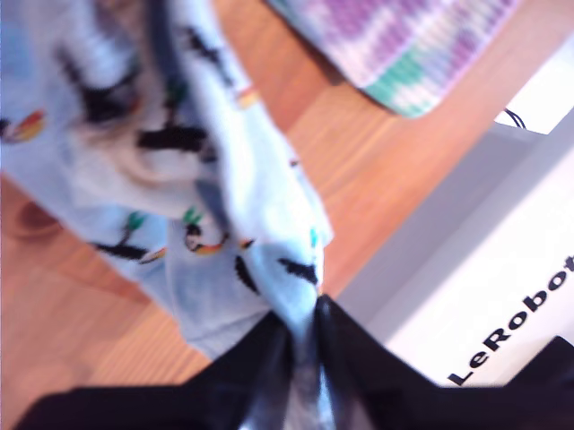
- Kindly provide the distance between the spot at pixel 367,169 and the spot at pixel 9,223. Report lengths in centimetres. Roughly is fine. Digits only.
= 14
- Going by depth from the camera, is the spot at pixel 369,88 the nearer one relative to the spot at pixel 414,123? (Y/N)
= Y
- In terms of distance to the camera, which is greater: the spot at pixel 462,401 or the spot at pixel 341,381?
= spot at pixel 341,381
- Distance of the spot at pixel 265,290 from the lens (centimetres)? Roughly is fine. Digits only.
= 11
- Camera-to-spot at pixel 9,223 range (centimetres)? Roughly is fine. Digits only.
= 14
- depth from camera for the spot at pixel 367,169
Report lengths in centimetres. Roughly is fine. Digits only.
= 19
- Find the distance between the spot at pixel 265,290 and the spot at pixel 462,401. Report lengths in centimetres. Roughly is fine. Digits only.
= 7
- Any idea how far the spot at pixel 369,88 is from the spot at pixel 341,381 (centimetres)? Roughly is fine. Digits only.
= 11
